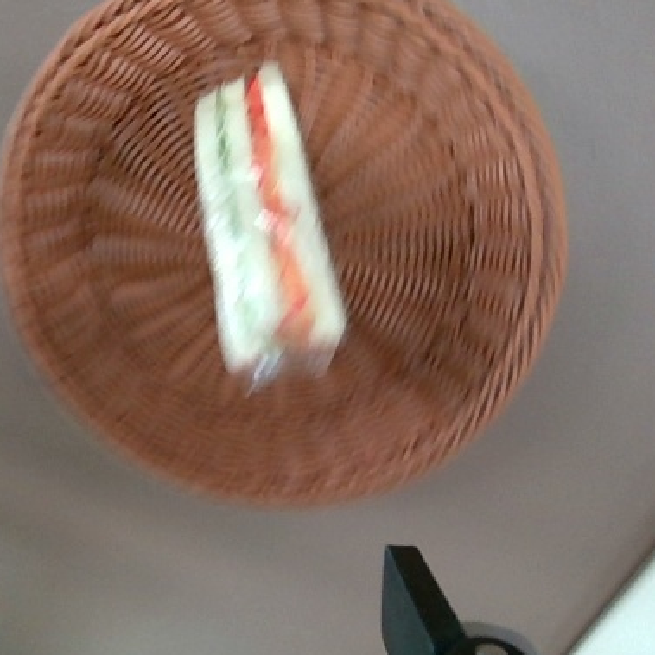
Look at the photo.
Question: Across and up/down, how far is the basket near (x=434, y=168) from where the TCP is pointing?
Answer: Move 11.7 cm to the right and 11.0 cm up to align with the basket near (x=434, y=168).

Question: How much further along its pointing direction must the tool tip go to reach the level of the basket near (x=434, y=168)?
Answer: About 21.5 cm along the axis.

